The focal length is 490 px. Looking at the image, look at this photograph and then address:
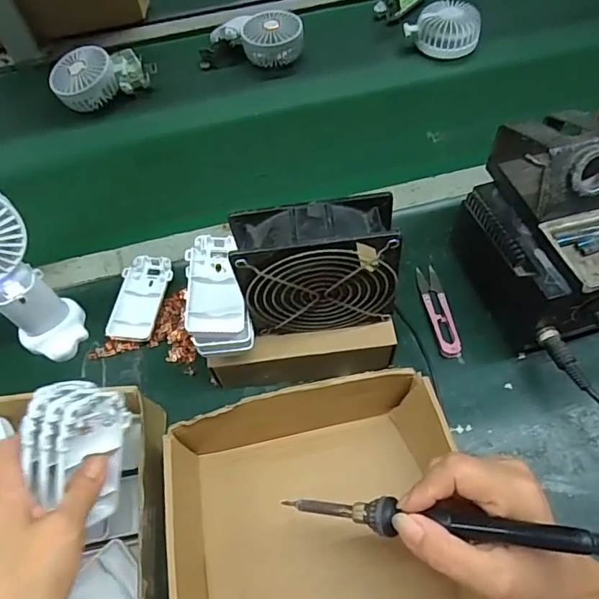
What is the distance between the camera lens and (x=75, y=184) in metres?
0.66

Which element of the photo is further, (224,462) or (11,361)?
(11,361)

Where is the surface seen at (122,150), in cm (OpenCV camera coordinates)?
(-24.7, -20.8, 68.9)

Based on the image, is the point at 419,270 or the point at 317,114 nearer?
the point at 419,270

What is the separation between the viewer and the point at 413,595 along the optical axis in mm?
371

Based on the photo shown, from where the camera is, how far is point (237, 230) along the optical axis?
366 millimetres

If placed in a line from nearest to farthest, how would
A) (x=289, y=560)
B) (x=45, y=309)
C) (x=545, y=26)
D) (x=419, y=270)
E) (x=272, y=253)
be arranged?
1. (x=272, y=253)
2. (x=289, y=560)
3. (x=45, y=309)
4. (x=419, y=270)
5. (x=545, y=26)

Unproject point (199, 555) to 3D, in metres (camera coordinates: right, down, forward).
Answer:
(-0.078, 0.201, 0.388)

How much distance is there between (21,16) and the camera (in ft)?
2.40

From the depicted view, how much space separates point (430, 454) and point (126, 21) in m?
0.79

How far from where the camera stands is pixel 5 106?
0.69 meters

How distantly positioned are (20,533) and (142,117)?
58.2cm

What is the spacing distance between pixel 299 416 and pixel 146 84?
54.0 cm

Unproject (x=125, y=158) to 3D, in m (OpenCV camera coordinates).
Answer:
(-0.243, -0.197, 0.689)

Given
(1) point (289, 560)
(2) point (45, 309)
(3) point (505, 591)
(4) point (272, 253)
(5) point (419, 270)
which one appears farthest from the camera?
(5) point (419, 270)

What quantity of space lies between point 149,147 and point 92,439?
49.4 cm

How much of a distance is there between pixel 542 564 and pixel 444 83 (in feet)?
2.21

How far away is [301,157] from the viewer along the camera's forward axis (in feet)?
2.59

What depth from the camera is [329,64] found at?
76.0cm

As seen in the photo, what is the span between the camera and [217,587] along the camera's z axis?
1.231 feet

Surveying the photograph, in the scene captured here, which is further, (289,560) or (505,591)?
(289,560)

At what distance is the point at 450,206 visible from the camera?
54.3 centimetres

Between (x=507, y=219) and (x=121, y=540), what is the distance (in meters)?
0.42
